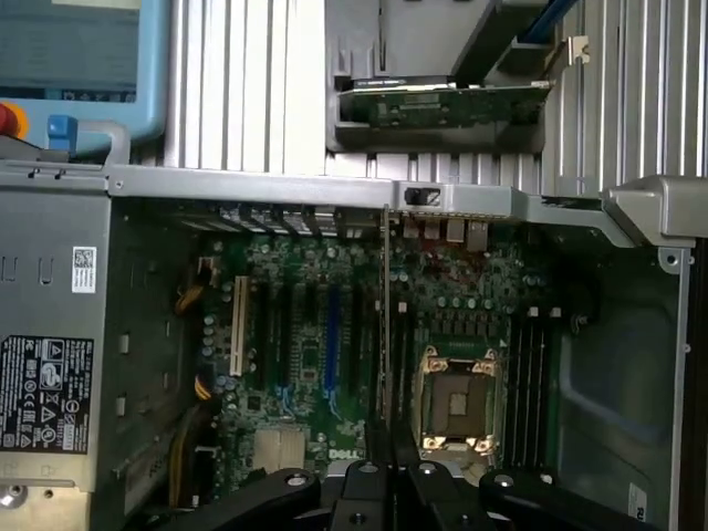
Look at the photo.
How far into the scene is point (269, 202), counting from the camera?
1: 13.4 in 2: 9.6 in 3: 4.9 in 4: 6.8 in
2

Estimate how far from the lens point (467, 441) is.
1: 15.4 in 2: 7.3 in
1

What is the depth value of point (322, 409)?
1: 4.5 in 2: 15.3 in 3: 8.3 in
2

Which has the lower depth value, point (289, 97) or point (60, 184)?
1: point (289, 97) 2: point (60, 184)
2

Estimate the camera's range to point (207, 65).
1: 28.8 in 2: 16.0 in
2

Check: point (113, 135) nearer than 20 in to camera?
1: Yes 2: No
1

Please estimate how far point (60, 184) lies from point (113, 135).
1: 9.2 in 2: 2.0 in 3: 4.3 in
2

